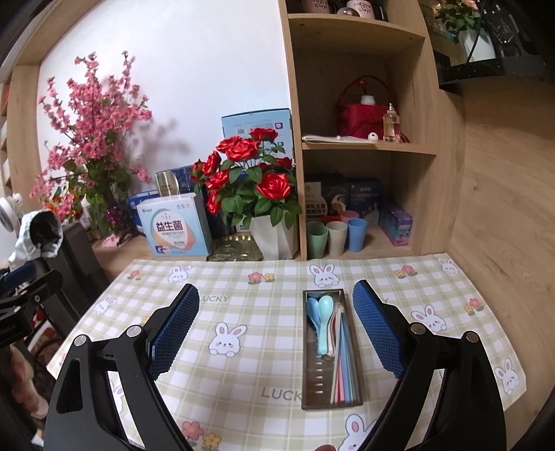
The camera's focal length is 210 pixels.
Find the depth of pixel [325, 263]. (Unit: mm) Digits only.
=> 630
Find the depth of the metal utensil tray located at [314, 381]. (Unit: mm) Digits only.
=> 309
Find the depth of the checked rabbit tablecloth located at [242, 381]. (Unit: mm) Digits only.
=> 321
Find the depth of pixel [212, 240]. (Unit: mm) Digits only.
=> 882
Find the depth of pixel [162, 173]. (Unit: mm) Digits only.
=> 767
Find the depth of pixel [300, 196]. (Unit: mm) Digits only.
=> 558
Tell me how far into the scene pixel [250, 261] sits, measured from the camera. (Unit: mm) Digits only.
=> 729
